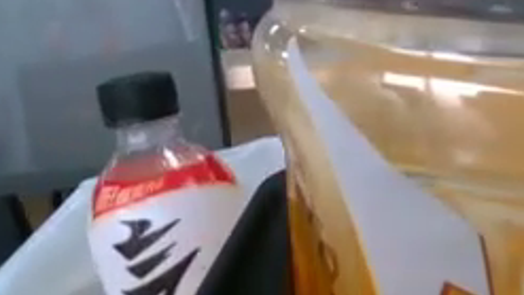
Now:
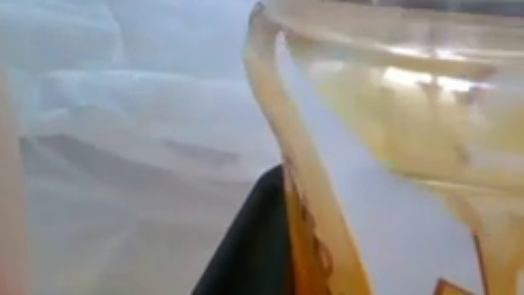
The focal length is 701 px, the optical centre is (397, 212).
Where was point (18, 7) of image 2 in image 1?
hidden
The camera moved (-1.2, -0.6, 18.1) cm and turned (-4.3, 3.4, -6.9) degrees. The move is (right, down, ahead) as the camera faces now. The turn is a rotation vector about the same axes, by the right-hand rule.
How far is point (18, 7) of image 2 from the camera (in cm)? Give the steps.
In image 1: hidden, so can't triangulate
Estimated depth ≈ 18.7 cm
